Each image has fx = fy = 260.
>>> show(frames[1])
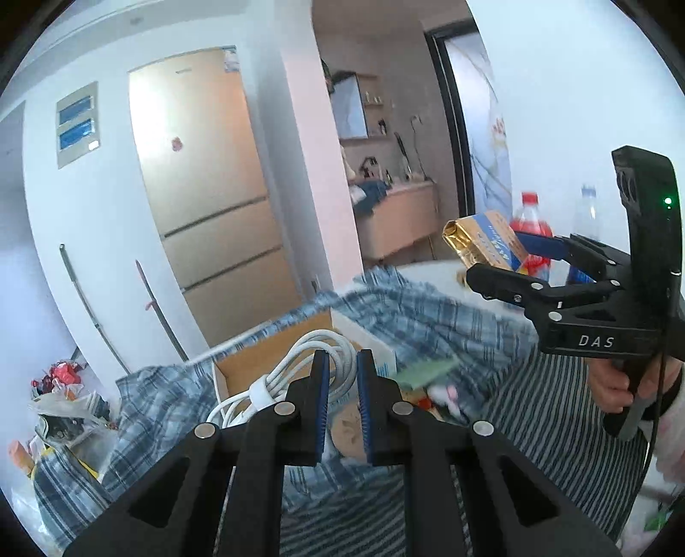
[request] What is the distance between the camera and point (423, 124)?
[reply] 1798 mm
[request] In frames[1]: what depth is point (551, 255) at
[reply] 169 mm
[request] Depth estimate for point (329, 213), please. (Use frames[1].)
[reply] 1399 mm
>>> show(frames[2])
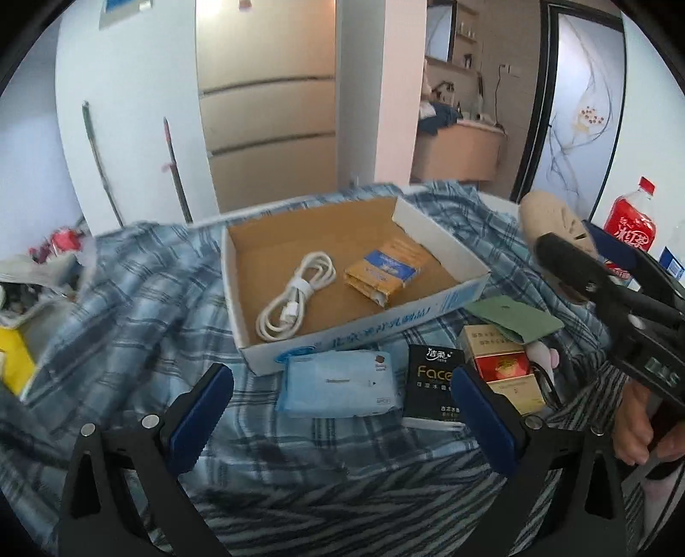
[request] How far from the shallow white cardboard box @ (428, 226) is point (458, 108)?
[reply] 1949 mm
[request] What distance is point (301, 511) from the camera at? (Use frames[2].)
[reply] 108 mm
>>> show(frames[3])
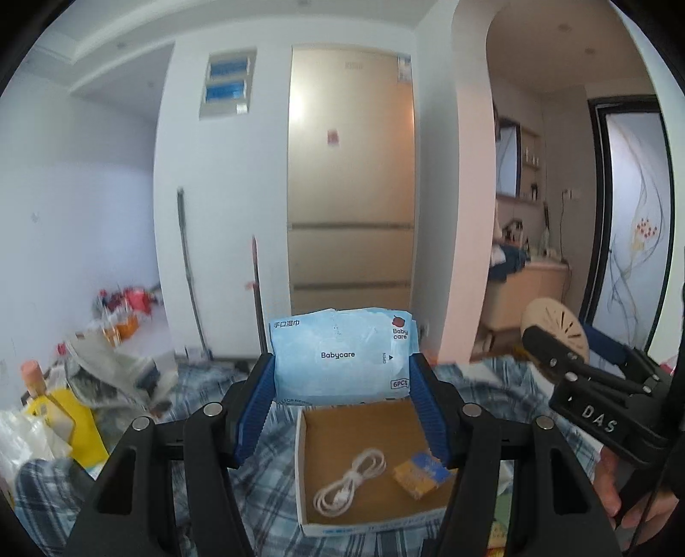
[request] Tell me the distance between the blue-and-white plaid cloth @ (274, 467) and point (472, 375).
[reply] 412 mm
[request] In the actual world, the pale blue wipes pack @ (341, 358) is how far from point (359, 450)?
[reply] 270 mm
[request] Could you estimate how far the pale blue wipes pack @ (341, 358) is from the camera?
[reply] 117 mm
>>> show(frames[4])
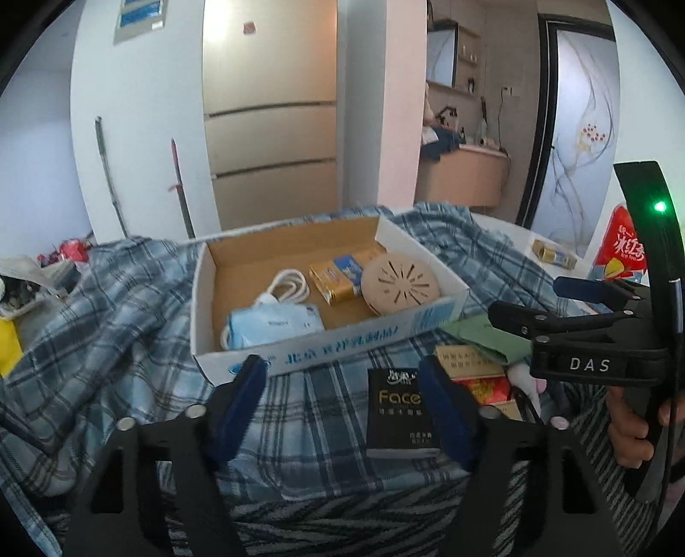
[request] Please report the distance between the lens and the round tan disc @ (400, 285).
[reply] 253 mm
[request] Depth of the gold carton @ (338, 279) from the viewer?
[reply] 271 mm
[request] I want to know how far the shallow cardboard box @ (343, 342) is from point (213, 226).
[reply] 1535 mm
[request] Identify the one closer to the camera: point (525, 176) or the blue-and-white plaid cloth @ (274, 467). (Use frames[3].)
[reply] The blue-and-white plaid cloth @ (274, 467)
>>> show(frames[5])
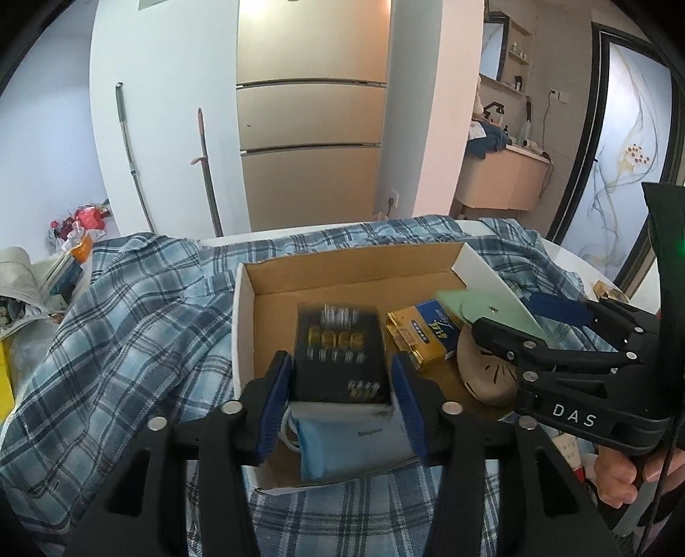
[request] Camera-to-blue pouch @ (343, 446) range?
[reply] 118 mm
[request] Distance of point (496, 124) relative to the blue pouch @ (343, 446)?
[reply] 2026 mm
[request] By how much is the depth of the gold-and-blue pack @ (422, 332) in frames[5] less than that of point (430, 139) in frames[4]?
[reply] 974 mm
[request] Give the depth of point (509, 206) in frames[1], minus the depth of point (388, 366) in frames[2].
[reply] 1446 mm
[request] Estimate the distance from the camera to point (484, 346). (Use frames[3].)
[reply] 1858 mm
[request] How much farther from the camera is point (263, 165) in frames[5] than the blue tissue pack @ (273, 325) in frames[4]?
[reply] 642 mm
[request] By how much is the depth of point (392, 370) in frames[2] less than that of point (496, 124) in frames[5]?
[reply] 1151 mm
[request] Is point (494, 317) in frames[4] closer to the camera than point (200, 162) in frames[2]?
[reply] Yep
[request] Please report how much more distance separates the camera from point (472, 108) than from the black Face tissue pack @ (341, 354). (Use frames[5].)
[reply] 783 mm
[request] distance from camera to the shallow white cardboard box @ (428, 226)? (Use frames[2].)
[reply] 311 mm
